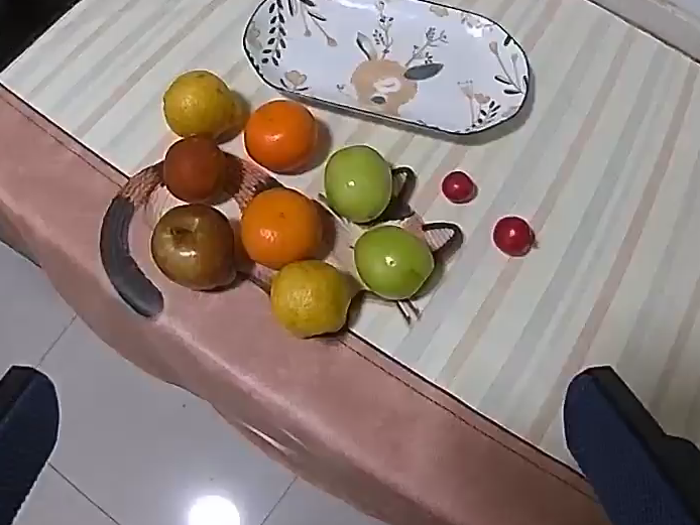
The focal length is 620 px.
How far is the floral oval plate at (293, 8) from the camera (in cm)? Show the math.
Actual size ≈ 28.3 cm
Opposite edges: (247, 24), (531, 92)
Size in pixels = √((531 - 247)² + (92 - 24)²) = 292 px
Depth = focal length × actual size / size in pixels = 620 × 28.3 / 292 = 60.1 cm
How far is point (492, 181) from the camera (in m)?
0.534
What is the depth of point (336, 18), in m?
0.623
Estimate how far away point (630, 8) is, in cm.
61.7
